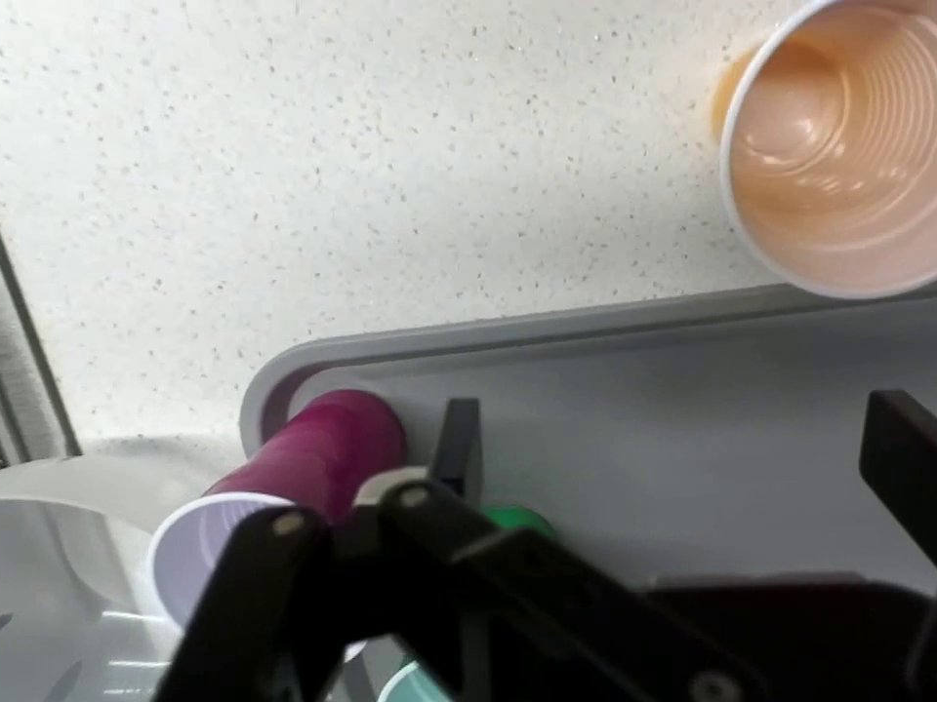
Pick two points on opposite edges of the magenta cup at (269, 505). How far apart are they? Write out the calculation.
Real size: about 13.3 cm
Edge pixels: (157, 596), (390, 409)
Size in pixels = sqrt((390 - 157)^2 + (596 - 409)^2) = 299 px
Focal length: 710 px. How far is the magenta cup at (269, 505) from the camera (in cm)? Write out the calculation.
Depth = focal length * real size / size in pixels = 710 * 13.3 / 299 = 31.6 cm
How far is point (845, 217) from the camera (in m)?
0.271
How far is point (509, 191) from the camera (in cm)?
33.5
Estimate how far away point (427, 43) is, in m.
0.311
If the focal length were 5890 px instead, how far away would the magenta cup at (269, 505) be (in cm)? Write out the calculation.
Depth = focal length * real size / size in pixels = 5890 * 13.3 / 299 = 262.0 cm
